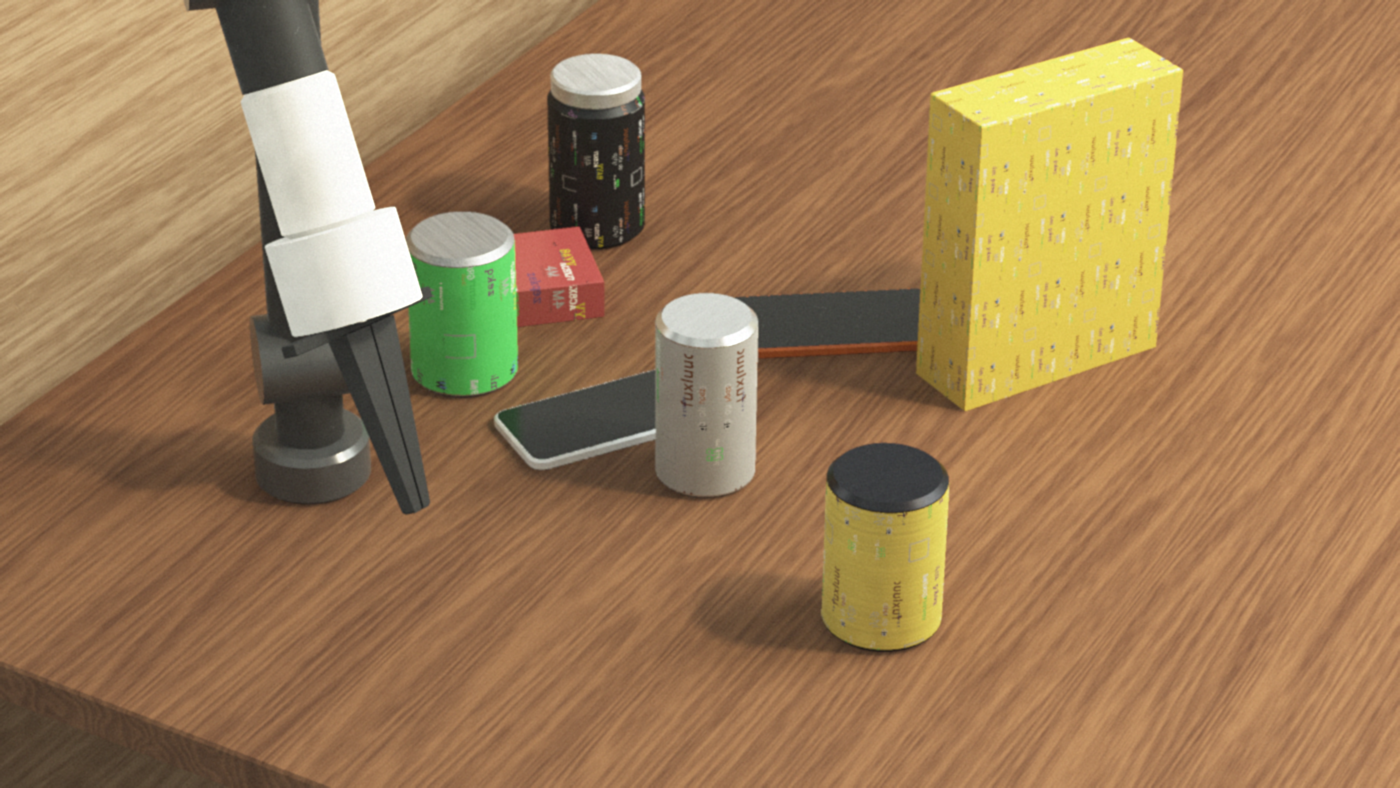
quick q: point <709, 482> under 1 m from the cam? no
Estimate depth: the jar seen at <597, 149>. Report lengths in metres. Round it. 2.3 m
Judging by depth only, is the box seen at <556, 278> nearer to the viewer than point <431, 13>? yes
Estimate how far from the lens the can seen at <463, 304> is. Report lengths in metres. Round it. 2.1 m
How far apart, point to point, are the box seen at <556, 278> and the jar seen at <597, 149> (metres)? Round it. 0.1 m
Kindly provide the distance between point <709, 482> and the can seen at <463, 304>. Report lengths in metres. Round it. 0.2 m
Is it the case that point <902, 176> is closer to the camera than point <985, 326>? no
